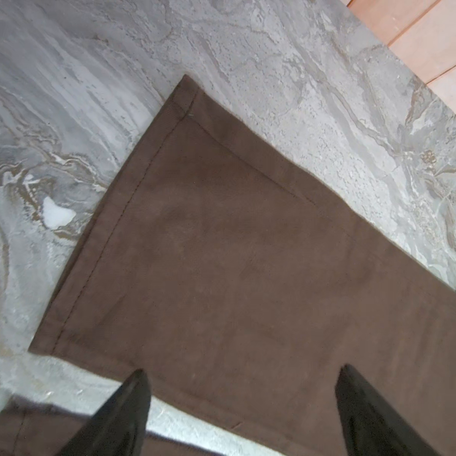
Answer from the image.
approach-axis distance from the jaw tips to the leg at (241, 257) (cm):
13
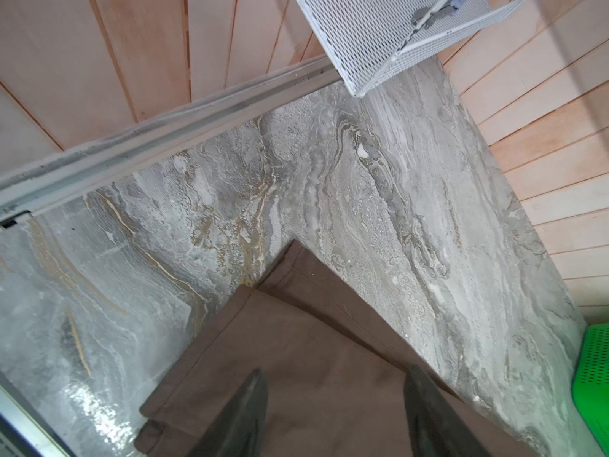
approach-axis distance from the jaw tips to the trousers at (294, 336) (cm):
14
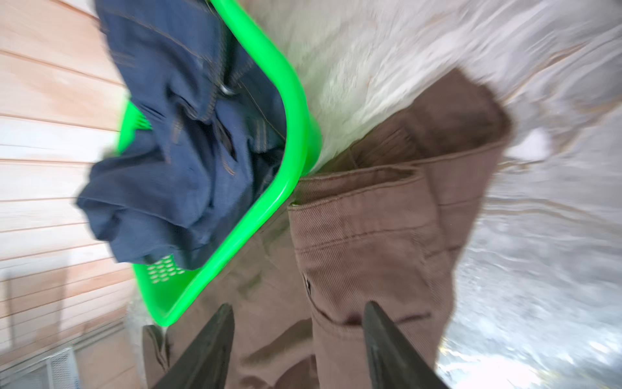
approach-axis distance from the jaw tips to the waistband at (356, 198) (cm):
7
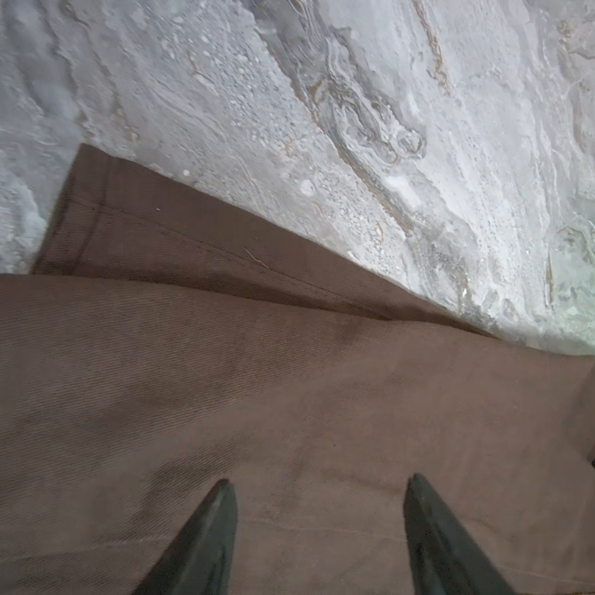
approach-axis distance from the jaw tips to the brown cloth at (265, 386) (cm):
9
